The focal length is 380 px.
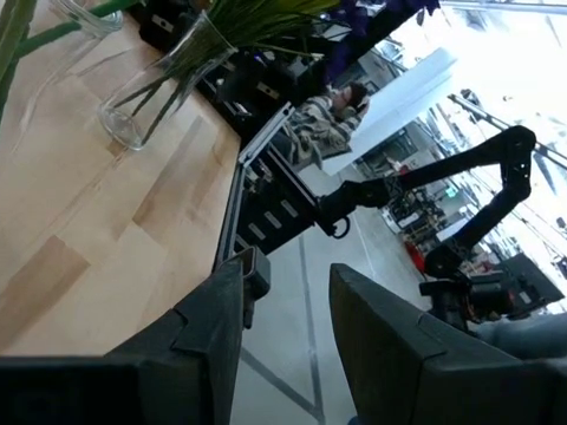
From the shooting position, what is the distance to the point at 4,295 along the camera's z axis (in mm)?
191

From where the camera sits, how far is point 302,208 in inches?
31.31

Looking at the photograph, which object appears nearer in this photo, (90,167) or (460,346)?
(460,346)

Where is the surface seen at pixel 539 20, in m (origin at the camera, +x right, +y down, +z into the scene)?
(2.584, -1.947, 4.052)

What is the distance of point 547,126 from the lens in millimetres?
4315

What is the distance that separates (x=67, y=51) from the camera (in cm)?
14.6

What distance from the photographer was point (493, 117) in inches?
184.02

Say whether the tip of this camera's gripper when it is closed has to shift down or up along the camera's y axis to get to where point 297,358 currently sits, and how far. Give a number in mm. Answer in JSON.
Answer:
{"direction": "down", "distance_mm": 818}

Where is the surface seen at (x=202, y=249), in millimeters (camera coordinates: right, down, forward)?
(-82, 38, 382)

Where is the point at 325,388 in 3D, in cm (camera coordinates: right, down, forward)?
(24.3, 103.9, 225.5)

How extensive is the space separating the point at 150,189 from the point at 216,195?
0.128 metres

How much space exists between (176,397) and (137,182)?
0.344 meters

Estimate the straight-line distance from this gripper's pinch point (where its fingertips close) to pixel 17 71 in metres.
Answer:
0.138

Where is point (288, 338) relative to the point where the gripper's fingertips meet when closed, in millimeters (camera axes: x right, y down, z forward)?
(25, 724, 2151)

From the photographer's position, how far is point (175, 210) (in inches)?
15.02

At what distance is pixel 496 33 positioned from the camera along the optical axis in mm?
4431

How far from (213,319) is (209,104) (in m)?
0.665

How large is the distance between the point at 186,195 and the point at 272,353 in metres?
1.784

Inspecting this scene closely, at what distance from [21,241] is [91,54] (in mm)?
298

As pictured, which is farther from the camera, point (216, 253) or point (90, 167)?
point (216, 253)

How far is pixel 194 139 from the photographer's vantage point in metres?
0.532

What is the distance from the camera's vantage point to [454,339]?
6.7 cm

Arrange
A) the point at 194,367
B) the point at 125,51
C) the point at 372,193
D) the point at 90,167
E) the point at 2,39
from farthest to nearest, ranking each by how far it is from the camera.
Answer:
the point at 372,193 → the point at 125,51 → the point at 90,167 → the point at 2,39 → the point at 194,367

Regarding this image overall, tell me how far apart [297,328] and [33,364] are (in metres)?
2.491

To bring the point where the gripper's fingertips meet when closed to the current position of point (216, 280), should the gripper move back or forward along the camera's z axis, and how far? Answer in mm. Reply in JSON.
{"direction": "back", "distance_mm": 20}

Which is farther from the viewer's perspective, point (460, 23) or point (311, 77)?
point (460, 23)

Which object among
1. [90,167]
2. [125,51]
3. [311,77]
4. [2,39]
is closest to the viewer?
[2,39]
